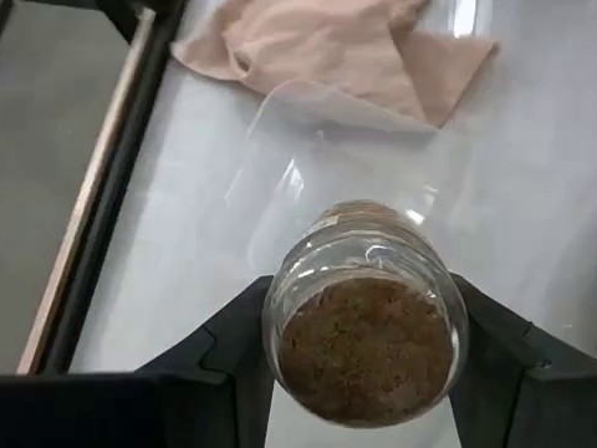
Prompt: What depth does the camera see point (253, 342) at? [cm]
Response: 7.4 centimetres or so.

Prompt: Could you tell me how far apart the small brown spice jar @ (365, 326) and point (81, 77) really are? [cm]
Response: I'd say 167.1 centimetres.

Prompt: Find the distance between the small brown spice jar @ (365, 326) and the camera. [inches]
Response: 2.9 inches or so.

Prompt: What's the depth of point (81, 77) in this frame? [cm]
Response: The camera is 145.2 centimetres from point (81, 77).

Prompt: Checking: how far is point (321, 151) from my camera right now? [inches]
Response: Maybe 13.2 inches.

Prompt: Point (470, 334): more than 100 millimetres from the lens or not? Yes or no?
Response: no

